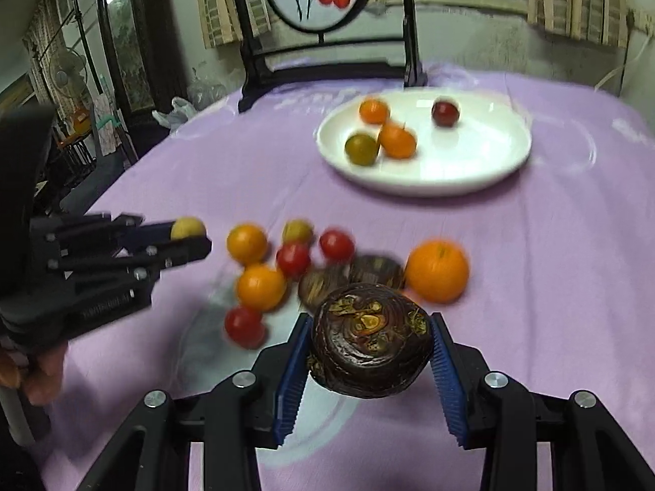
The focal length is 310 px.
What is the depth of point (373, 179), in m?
0.278
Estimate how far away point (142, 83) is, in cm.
117.3
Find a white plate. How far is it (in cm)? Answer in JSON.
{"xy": [463, 159], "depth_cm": 33.6}
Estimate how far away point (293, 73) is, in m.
0.553
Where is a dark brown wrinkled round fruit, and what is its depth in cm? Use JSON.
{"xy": [370, 341], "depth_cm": 10.0}
